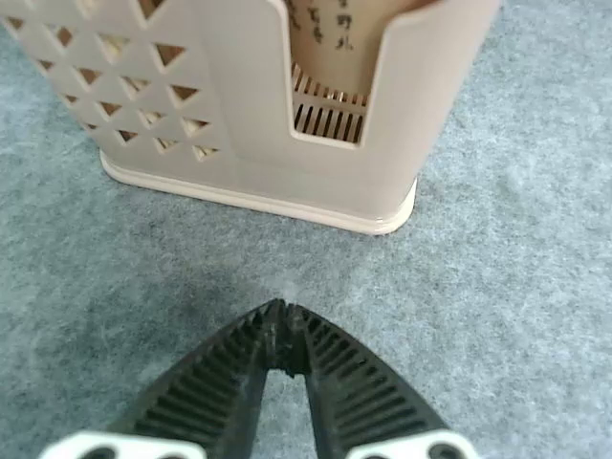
(1) What's the 3D distance the spot at pixel (248, 80) to the spot at pixel (242, 262)? Measure in centimeters. Reply in plain English.
Solution: It's about 8.1 centimetres.
(2) Can you see whether the spot at pixel (248, 80) or the spot at pixel (242, 262) is farther from the camera? Reply in plain English.
Solution: The spot at pixel (242, 262).
(3) Depth to the spot at pixel (135, 289), please. Measure in centimeters. Reply in plain English.
Solution: The camera is 17.3 centimetres from the spot at pixel (135, 289).
(4) Could you tell me how far apart the spot at pixel (374, 27) and the spot at pixel (135, 289) really are? Measure in centimeters. Reply in plain English.
Solution: It comes to 13.2 centimetres.
(5) What is the depth value of the spot at pixel (374, 27)? Measure in centimeters. Reply in plain English.
Solution: 10.3 centimetres from the camera.
